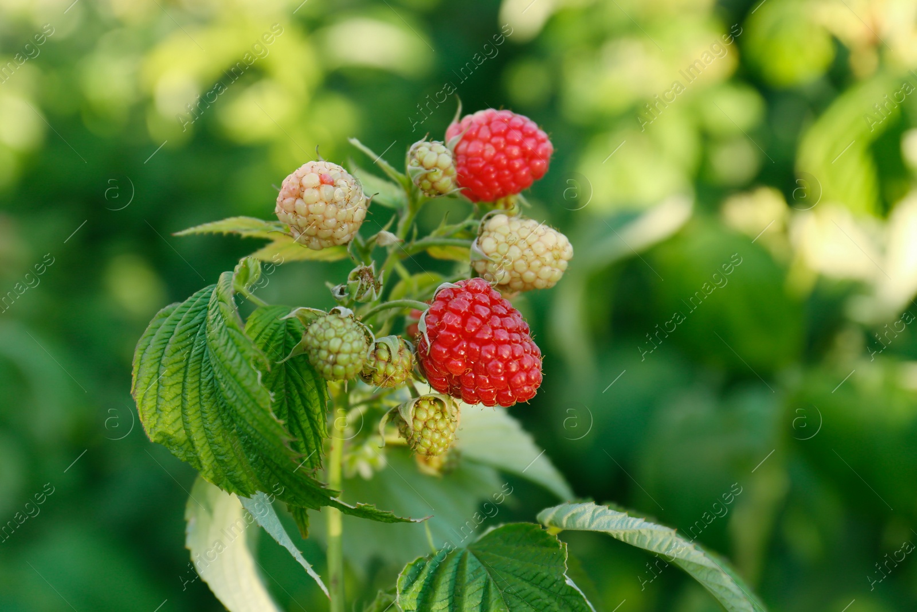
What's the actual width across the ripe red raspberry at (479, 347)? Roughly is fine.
about 0.02m

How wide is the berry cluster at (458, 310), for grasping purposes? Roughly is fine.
about 0.05m

